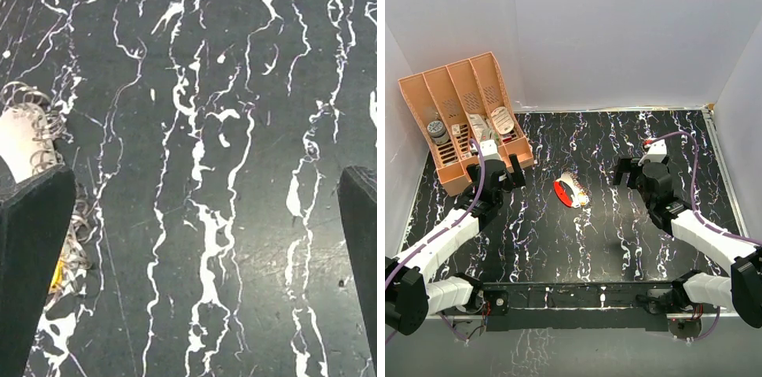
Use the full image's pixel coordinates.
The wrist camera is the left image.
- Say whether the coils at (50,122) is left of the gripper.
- yes
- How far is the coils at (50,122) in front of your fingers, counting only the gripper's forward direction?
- 5.7 inches
